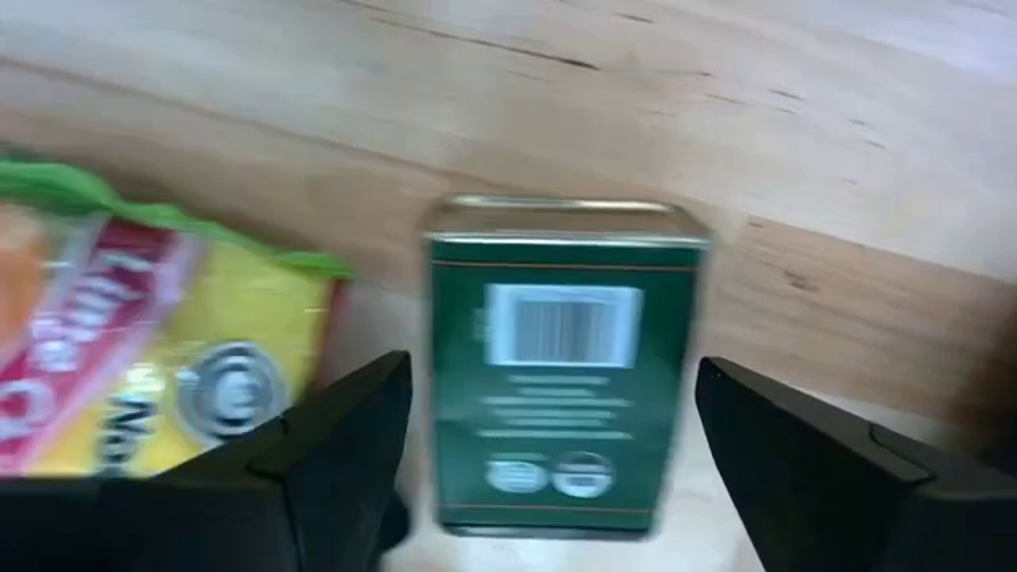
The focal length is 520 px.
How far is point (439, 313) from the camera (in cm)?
11.0
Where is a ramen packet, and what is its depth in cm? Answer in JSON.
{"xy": [164, 315], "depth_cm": 11.4}
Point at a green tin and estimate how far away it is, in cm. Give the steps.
Pixel: (566, 275)
Opposite edges: (432, 363), (683, 371)
Span in pixels = √((683 − 432)² + (371 − 363)²) = 251 px
Physical span ≈ 5.6 cm
Distance = focal length × physical span ÷ span in pixels = 520 × 5.6 ÷ 251 = 11.6 cm
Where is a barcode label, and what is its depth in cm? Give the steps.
Pixel: (566, 326)
Opposite edges: (490, 324), (636, 327)
Span in pixels = √((636 − 490)² + (327 − 324)²) = 146 px
Physical span ≈ 3.1 cm
Distance = focal length × physical span ÷ span in pixels = 520 × 3.1 ÷ 146 = 11.0 cm
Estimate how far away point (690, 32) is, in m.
0.12
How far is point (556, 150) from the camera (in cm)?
12.8
